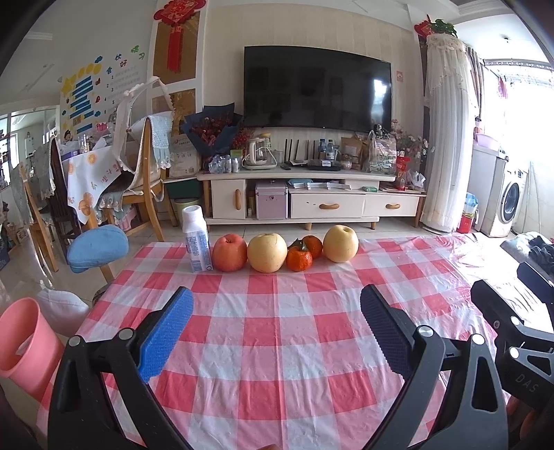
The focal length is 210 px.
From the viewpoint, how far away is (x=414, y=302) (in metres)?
0.324

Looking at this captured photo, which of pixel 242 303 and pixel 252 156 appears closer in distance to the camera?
pixel 242 303

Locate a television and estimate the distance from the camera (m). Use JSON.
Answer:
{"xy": [316, 90], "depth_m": 1.366}

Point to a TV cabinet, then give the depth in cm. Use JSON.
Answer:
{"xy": [311, 197], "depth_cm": 145.4}

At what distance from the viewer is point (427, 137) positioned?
1460 millimetres

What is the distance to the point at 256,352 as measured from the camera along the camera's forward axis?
257 millimetres

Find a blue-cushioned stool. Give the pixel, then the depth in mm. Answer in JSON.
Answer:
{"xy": [97, 248], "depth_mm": 546}

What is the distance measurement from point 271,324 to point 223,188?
124.0 cm

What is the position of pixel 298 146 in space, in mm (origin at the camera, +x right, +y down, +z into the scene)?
(160, -659, 1616)

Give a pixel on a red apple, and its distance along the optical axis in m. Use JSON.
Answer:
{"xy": [229, 253], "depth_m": 0.404}

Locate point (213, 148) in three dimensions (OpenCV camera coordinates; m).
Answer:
(-0.447, -0.558, 1.357)

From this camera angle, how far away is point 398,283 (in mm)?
376

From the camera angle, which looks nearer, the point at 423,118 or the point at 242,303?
the point at 242,303

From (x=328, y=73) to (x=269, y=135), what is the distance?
706 mm

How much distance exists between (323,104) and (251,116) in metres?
0.561

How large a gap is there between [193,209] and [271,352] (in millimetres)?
284

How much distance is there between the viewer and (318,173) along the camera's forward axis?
1422 millimetres

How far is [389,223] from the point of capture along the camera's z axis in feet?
5.453

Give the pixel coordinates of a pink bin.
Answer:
(24, 346)

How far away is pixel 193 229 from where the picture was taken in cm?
37.9

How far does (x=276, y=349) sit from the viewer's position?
263mm

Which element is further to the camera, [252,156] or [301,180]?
[301,180]

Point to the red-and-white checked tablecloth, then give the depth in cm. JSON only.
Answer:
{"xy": [277, 346], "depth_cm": 26.8}
